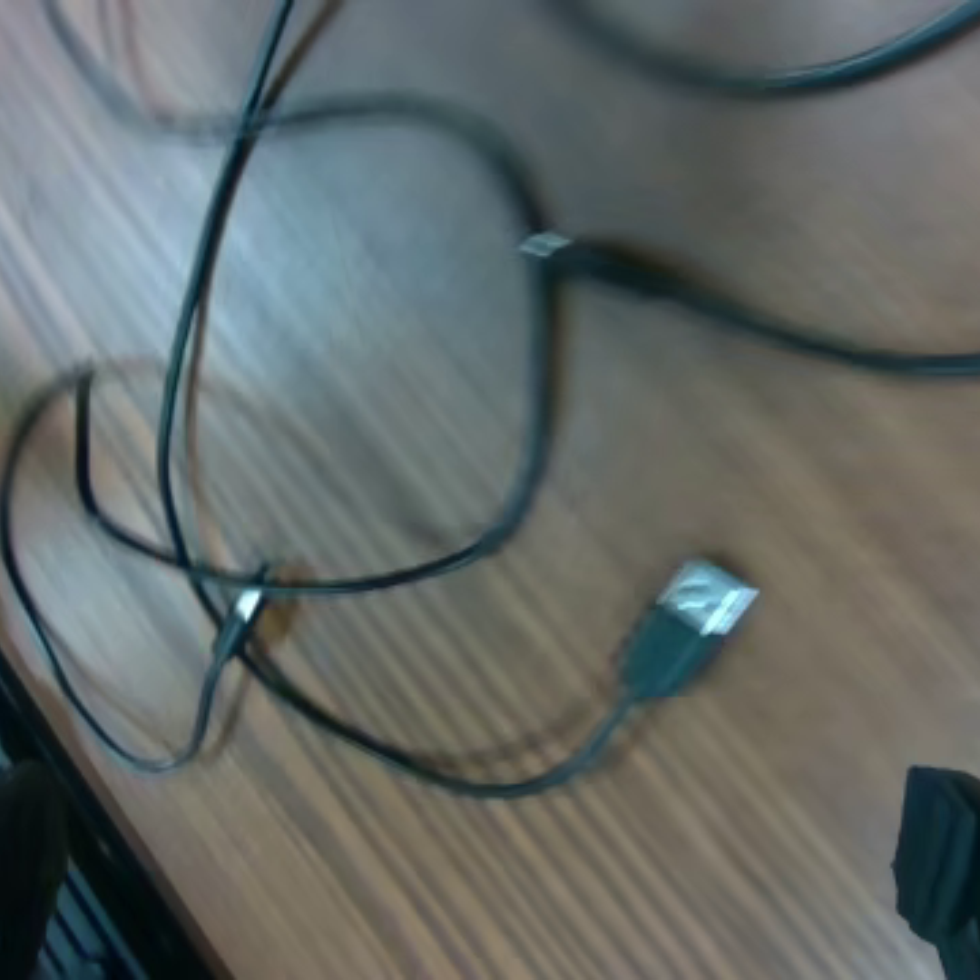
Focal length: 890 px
In the left-right direction, the black USB plug at (687,624) is displaced from the claw by 39mm to the right.
The forward distance from the fingertips along the tool axis to the black USB plug at (687,624) is 84mm.
